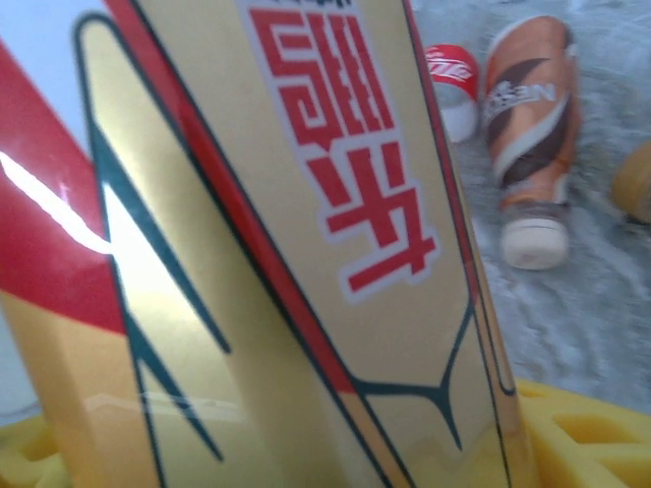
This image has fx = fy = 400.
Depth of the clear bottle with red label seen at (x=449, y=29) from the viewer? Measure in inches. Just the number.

16.4

